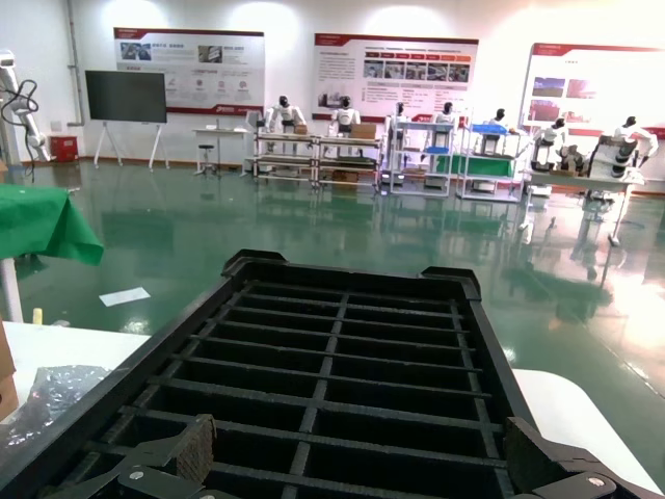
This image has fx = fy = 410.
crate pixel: (343, 364)
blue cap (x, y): not in view
